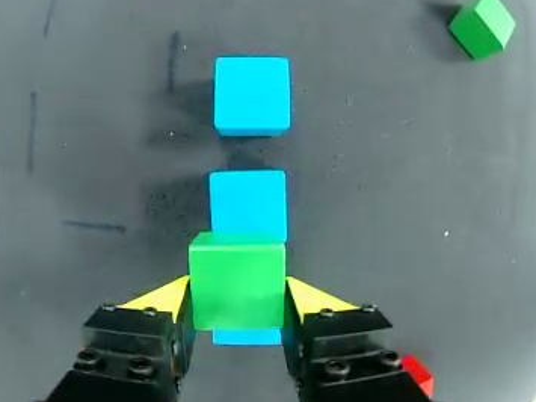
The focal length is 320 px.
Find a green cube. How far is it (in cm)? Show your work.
Position in the image: (237, 278)
Opposite edges: (189, 282), (286, 282)
Span in pixels = 286 - 189 = 97 px
Physical span ≈ 3.0 cm
Distance = focal length · physical span / span in pixels = 320 · 3.0 / 97 = 9.9 cm
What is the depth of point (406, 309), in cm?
15.2
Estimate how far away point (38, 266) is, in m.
0.152
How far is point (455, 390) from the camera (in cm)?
14.9
